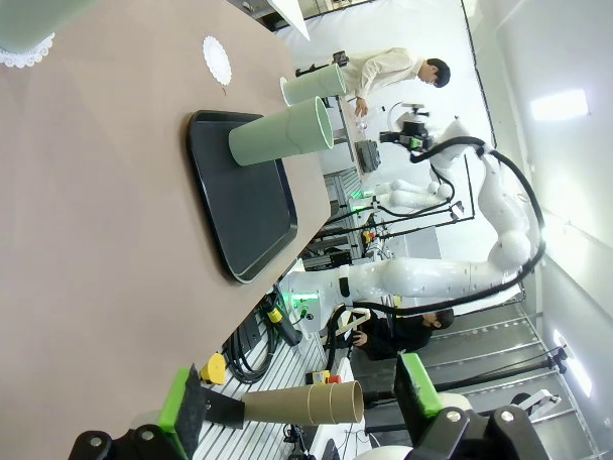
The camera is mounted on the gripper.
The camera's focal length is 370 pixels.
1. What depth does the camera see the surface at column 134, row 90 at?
roughly 367 millimetres
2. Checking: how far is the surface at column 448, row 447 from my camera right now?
roughly 83 millimetres
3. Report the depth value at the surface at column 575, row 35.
roughly 2075 millimetres
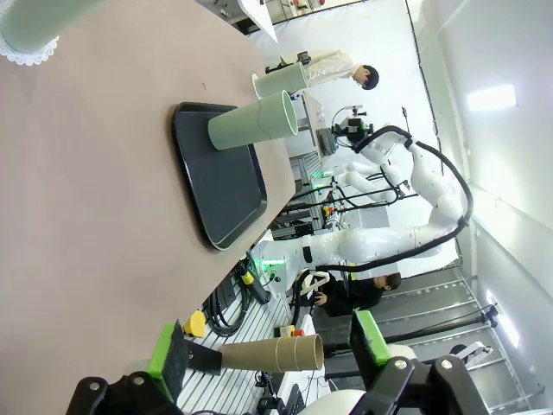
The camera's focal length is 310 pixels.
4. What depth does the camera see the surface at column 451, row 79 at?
roughly 3223 millimetres
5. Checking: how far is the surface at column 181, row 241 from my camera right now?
roughly 434 millimetres
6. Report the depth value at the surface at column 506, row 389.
roughly 2447 millimetres
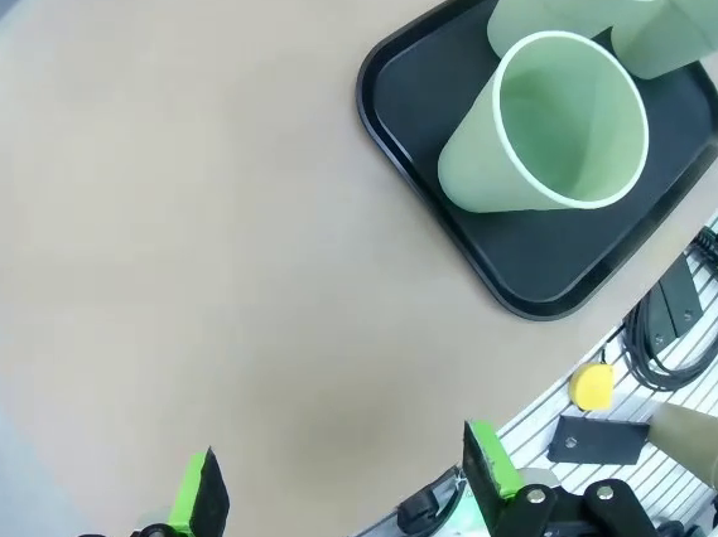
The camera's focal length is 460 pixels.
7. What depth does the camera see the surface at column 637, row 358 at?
roughly 506 millimetres
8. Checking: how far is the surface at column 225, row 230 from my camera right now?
roughly 324 millimetres
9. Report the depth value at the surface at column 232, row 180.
roughly 322 millimetres
